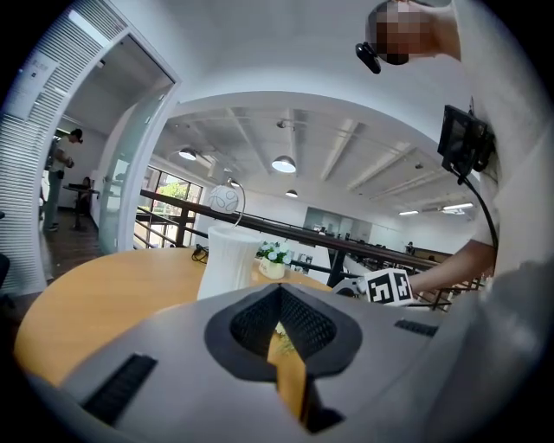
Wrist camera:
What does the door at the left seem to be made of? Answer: Mostly glass
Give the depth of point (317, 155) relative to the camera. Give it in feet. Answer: 12.8
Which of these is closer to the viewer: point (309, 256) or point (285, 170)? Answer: point (285, 170)
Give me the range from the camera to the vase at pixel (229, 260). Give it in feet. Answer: 0.5
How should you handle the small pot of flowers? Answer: Grip the pot gently, keeping it upright
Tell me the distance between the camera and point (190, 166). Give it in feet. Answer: 12.9
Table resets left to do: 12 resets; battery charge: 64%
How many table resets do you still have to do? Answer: 12 resets
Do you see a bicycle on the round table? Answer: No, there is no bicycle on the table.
